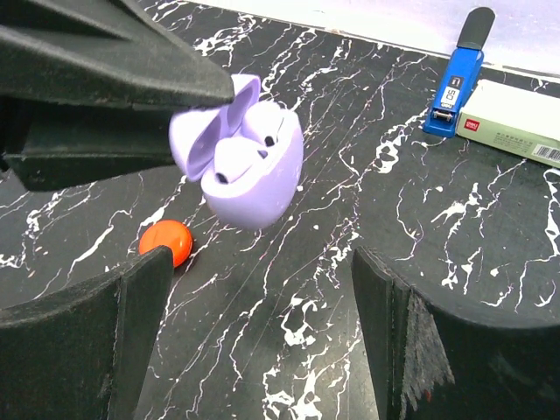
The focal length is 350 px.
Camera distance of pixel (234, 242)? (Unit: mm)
Approximately 332 mm
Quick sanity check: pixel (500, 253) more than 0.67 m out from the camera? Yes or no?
No
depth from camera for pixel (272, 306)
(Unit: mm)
Approximately 295 mm
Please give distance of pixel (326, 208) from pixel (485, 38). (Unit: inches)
Approximately 9.8 in
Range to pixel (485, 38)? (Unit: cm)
Approximately 36.0 cm
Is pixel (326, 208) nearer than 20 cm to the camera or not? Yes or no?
No
